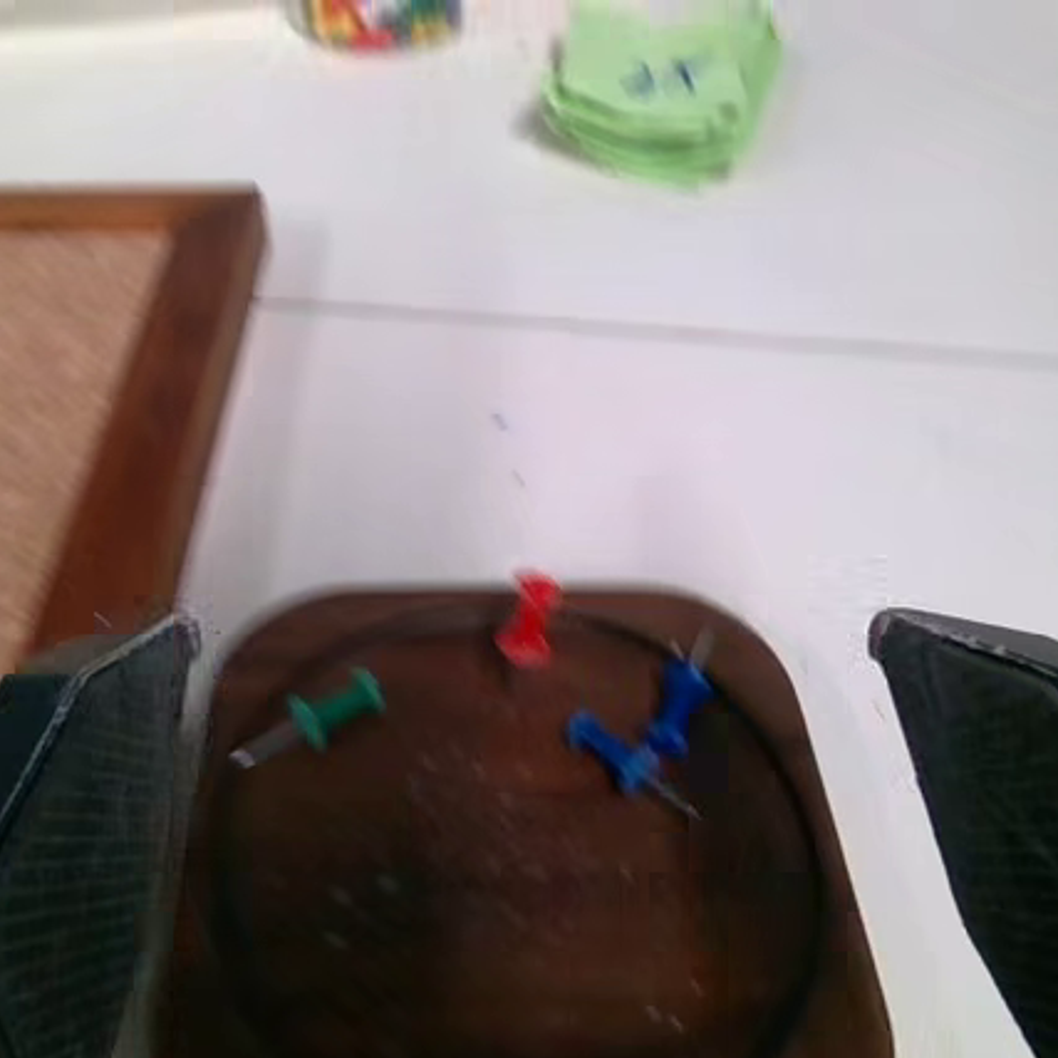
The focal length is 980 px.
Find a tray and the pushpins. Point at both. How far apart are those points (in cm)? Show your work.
Tray: at (524, 878), depth ≈ 13.9 cm
Pushpins: at (618, 754), depth ≈ 15.0 cm
Difference across the image ≈ 2.2 cm
Depth difference = 15.0 - 13.9 = 1.1 cm
Distance = √(difference across the image² + depth difference²) = √(2.2² + 1.1²) = 2.5 cm
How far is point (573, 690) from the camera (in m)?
0.157
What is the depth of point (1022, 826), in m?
0.078
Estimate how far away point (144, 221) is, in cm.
24.3
